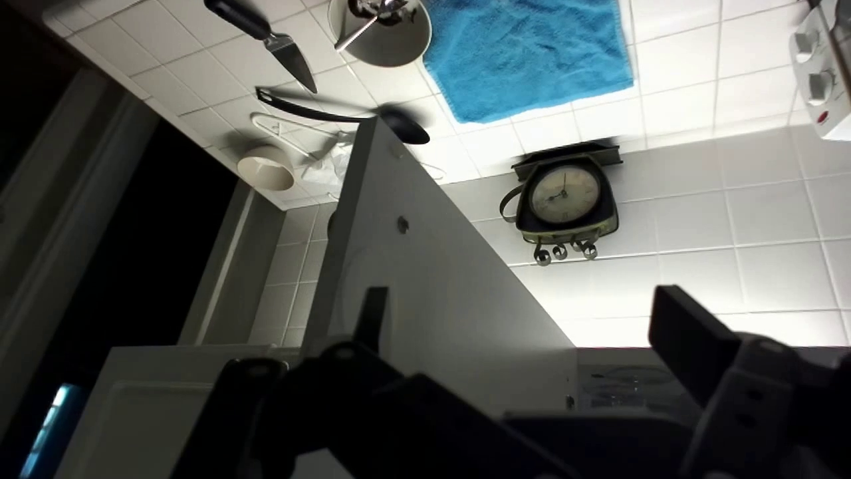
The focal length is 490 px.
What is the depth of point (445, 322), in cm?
26.8
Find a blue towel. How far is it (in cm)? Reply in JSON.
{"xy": [521, 55], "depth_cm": 77.4}
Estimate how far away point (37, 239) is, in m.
2.045
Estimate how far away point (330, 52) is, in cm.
82.0
